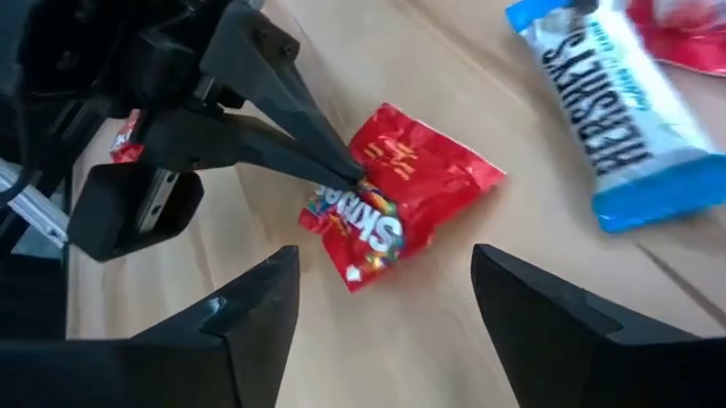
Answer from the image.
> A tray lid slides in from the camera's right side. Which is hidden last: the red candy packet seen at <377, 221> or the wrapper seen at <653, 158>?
the red candy packet
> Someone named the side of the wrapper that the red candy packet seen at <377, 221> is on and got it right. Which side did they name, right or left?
left
